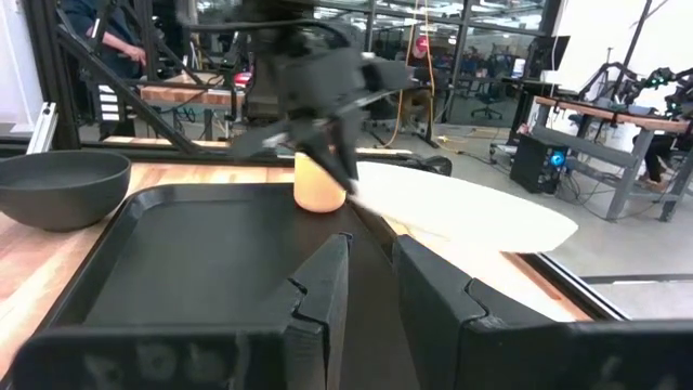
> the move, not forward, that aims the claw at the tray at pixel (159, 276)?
left by 20.6 cm, then down by 15.4 cm
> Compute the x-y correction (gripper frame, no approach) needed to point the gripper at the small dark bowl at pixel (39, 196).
left by 34.7 cm, then down by 8.0 cm
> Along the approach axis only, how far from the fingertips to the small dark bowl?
about 26.3 cm
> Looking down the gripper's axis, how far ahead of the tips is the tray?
about 22.0 cm
